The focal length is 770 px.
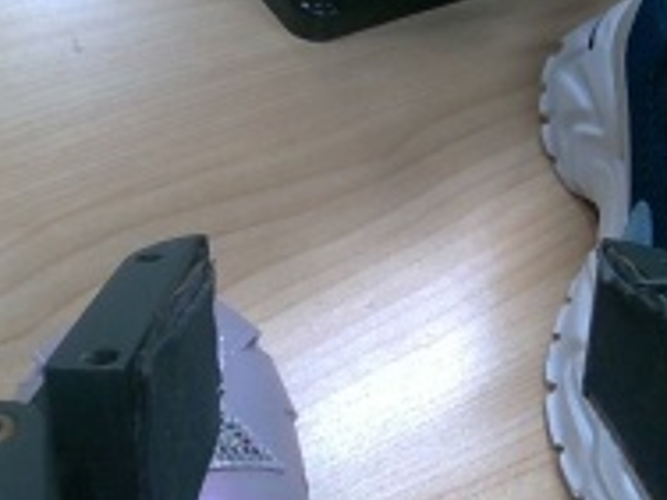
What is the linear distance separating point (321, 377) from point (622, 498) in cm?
8.5

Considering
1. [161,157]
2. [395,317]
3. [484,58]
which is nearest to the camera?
[395,317]

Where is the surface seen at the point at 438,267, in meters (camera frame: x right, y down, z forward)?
(0.033, 0.006, 0.245)

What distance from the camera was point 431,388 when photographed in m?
0.219

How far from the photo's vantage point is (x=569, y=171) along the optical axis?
0.270 metres

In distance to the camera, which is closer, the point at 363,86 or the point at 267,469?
the point at 267,469

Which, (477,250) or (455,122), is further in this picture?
(455,122)

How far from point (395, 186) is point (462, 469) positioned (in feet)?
0.327

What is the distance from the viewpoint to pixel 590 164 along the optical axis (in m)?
0.258

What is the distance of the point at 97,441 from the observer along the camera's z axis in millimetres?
76

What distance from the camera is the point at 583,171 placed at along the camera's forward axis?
263 millimetres

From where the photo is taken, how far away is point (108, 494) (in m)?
0.077

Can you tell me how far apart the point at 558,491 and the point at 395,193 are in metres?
0.109

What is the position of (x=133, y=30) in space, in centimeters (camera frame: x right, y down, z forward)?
(-7.2, -7.8, 28.4)

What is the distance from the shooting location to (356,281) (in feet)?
0.775

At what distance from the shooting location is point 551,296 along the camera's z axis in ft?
0.805

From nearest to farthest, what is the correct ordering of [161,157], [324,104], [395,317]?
[395,317] → [161,157] → [324,104]

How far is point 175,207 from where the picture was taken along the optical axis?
24.2 cm

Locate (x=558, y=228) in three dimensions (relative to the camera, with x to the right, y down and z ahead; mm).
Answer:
(77, -7, 263)

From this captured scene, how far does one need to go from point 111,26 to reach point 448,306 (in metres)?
0.157

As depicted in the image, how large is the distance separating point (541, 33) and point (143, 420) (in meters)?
0.289

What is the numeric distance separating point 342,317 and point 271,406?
0.064m

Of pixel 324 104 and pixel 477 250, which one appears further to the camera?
pixel 324 104
